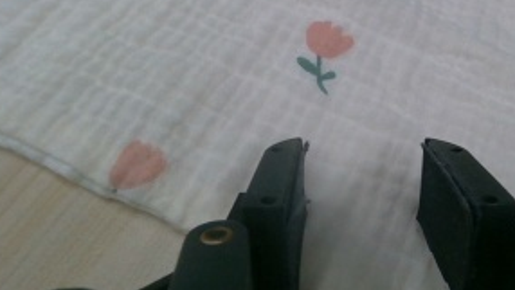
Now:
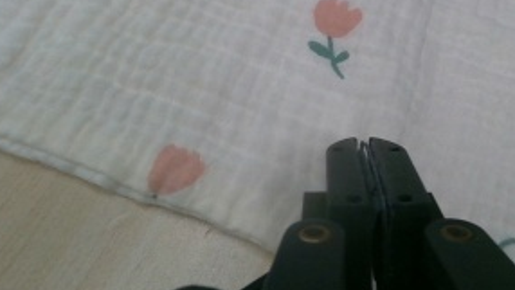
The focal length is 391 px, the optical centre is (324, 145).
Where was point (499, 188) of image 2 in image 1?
out of view
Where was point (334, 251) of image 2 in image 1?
on the gripper
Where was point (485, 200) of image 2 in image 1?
out of view
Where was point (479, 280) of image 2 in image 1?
on the gripper
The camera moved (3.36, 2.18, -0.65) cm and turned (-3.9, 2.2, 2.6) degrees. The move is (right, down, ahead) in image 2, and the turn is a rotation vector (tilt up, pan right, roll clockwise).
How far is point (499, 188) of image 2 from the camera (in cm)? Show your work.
Same point in image 1: out of view, so can't triangulate
Depth by eye ~ 12.0 cm
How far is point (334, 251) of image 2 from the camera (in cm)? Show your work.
Same point in image 1: it moves with the camera, so can't triangulate
Depth by eye ~ 6.5 cm
